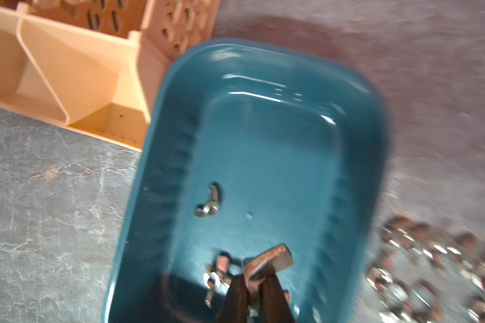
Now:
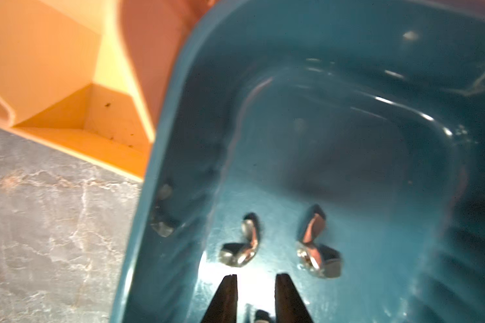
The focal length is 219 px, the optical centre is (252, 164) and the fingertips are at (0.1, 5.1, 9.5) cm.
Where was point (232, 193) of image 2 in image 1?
[202, 168]
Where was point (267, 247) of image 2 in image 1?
[226, 203]
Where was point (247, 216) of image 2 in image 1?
[212, 183]
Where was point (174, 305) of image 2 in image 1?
[161, 251]
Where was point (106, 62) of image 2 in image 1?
[121, 90]
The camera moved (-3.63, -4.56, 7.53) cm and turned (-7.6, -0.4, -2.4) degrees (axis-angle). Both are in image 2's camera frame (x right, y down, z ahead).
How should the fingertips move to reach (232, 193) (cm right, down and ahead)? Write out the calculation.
In image 1: (202, 168)
Lens distortion: small
Without the rotation = (202, 168) rotated by (7.6, 0.4, 2.4) degrees = (204, 137)
Parallax in y = 137 - 193 = -56 px
Pixels from centre = 137 - 164 = -27 px
Depth = (focal length · move down - pixels from centre · move ahead) / parallax = (219 · (-4.56) - (-27) · 7.53) / (-56) = (-998.64 - (-203.31)) / (-56) = -795.33 / (-56) = 14.2 cm
Right of the camera = (x - centre x) · depth / focal length = (232 - 252) · 14.2 / 219 = -1.3 cm
Down from the camera = (y - centre y) · depth / focal length = (193 - 164) · 14.2 / 219 = 1.9 cm
From the fingertips = (right, down, depth) - fingertips = (-1.3, 1.9, 14.2) - (0.1, 5.1, 9.5) = (-1.4, -3.2, 4.7) cm
If I closed now, would that point be between the fingertips? no
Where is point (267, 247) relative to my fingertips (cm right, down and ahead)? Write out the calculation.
In image 1: (226, 203)
Lens distortion: small
Without the rotation = (226, 203) rotated by (7.6, 0.4, 2.4) degrees = (227, 172)
Parallax in y = 172 - 247 = -75 px
Pixels from centre = 172 - 164 = 8 px
Depth = (focal length · move down - pixels from centre · move ahead) / parallax = (219 · (-4.56) - 8 · 7.53) / (-75) = (-998.64 - 60.24) / (-75) = -1058.88 / (-75) = 14.1 cm
Right of the camera ≈ 0.9 cm
Down from the camera ≈ 5.0 cm
From the fingertips = (right, down, depth) - fingertips = (0.9, 5.0, 14.1) - (0.1, 5.1, 9.5) = (0.8, -0.1, 4.6) cm
If I closed now, would that point be between the fingertips? no
